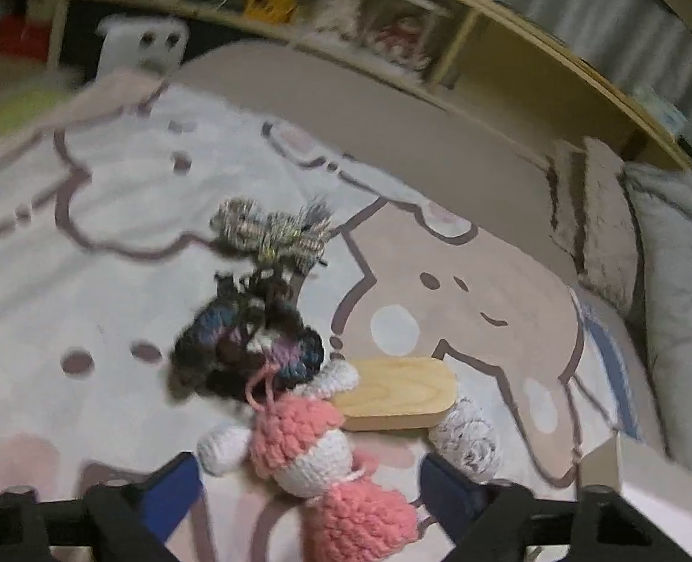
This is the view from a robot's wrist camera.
**Question:** What's the distance to the point at column 225, row 161 from the camera position? Give it in millimeters. Just the number.
**Answer:** 457

**Question:** What's the depth to the point at column 635, row 281? Give it in millimeters. Just the number.
**Answer:** 716

**Question:** camera to the point at column 530, row 41 distance pls
Give it in millimeters. Just the number.
**Answer:** 860

**Question:** Depth to the point at column 181, row 33, please. Give it in millimeters. Just the number.
**Answer:** 901

**Question:** I'd like the distance from the camera to the point at column 446, row 65. Give it in millimeters. Just the number.
**Answer:** 942

**Question:** Could you estimate how far the point at column 310, row 83 is from the camera? Give it in millimeters. Just the number.
**Answer:** 785

**Question:** the depth at the point at column 65, row 338? Give it in millimeters. Just the number.
**Answer:** 235

